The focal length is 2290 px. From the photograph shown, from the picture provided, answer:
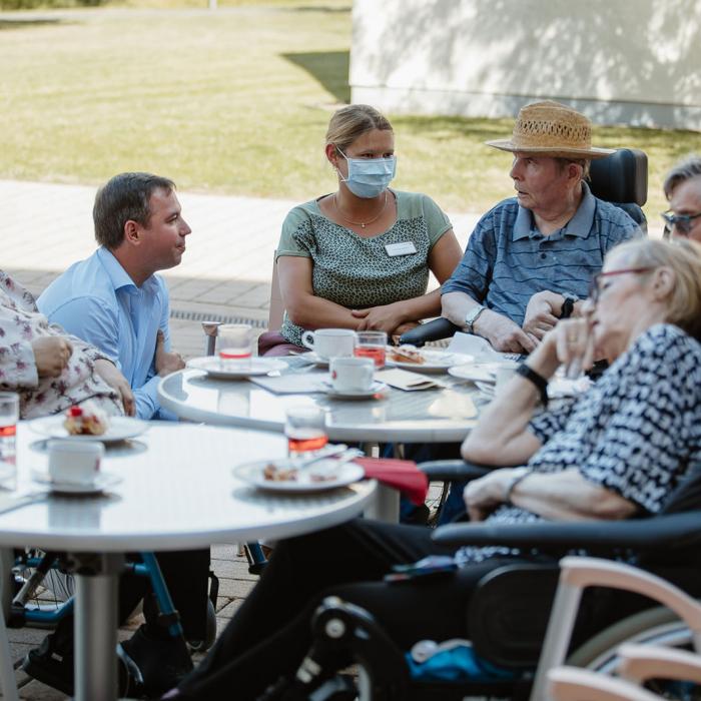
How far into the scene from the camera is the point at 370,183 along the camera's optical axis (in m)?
8.43

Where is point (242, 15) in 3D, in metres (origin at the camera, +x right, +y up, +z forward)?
(-2.49, 7.74, 52.82)

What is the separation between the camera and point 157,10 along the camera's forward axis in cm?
5481

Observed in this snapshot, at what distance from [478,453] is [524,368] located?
0.24m

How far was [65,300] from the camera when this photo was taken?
711 centimetres

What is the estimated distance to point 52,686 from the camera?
576 centimetres

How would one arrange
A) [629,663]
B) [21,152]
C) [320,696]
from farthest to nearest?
[21,152] → [320,696] → [629,663]

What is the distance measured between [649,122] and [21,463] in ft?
82.0

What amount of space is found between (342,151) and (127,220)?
4.54ft

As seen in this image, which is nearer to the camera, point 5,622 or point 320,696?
point 320,696

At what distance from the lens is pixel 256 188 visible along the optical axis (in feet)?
77.0

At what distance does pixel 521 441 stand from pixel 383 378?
1227 millimetres

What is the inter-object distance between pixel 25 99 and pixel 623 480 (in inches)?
1170

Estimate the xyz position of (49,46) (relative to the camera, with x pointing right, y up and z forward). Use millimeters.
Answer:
(-5581, 5636, 42382)

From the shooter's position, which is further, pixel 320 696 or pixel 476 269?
pixel 476 269

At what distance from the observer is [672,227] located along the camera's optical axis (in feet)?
21.7

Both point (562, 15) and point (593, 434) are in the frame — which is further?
point (562, 15)

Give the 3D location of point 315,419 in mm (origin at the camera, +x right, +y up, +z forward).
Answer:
(-79, -156, 5203)

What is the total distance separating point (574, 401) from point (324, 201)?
3.32 m

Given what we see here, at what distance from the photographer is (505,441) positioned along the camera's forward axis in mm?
5242

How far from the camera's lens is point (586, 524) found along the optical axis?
4.18m

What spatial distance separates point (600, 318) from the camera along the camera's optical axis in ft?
16.0

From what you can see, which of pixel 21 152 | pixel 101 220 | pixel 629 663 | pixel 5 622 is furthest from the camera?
pixel 21 152
